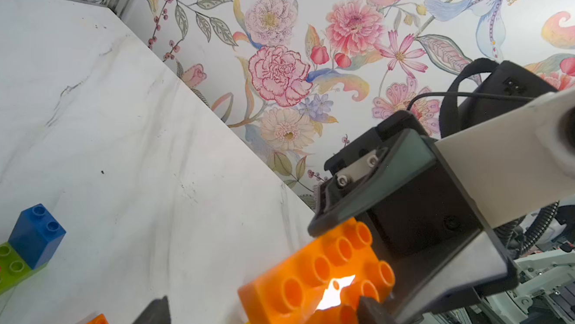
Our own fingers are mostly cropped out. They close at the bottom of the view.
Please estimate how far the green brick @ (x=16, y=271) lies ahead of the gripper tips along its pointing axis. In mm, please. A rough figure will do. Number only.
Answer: 101
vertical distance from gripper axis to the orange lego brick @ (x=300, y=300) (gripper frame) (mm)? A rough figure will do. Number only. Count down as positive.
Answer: -12
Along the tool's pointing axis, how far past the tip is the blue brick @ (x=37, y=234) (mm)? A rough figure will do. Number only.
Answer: 112
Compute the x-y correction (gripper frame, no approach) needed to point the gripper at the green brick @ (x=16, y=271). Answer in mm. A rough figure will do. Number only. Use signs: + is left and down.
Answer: (193, 94)
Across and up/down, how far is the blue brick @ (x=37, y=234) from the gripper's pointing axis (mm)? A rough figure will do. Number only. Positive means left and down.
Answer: (175, 69)
